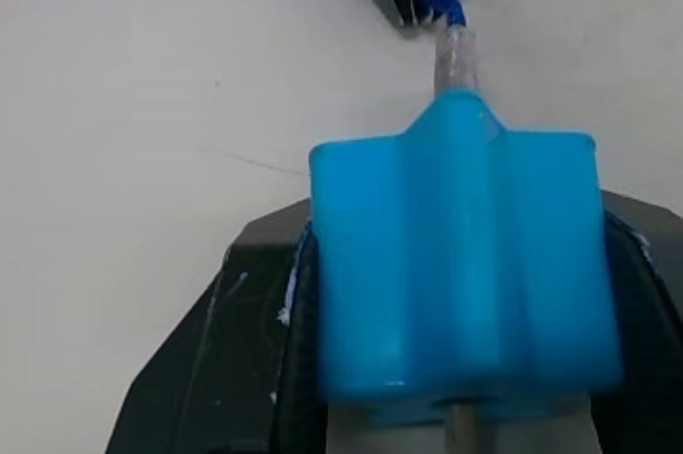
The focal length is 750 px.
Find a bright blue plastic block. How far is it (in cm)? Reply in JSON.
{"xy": [455, 225], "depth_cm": 7.5}
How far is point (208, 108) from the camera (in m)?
0.114
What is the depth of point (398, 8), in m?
0.113
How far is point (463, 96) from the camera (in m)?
0.081
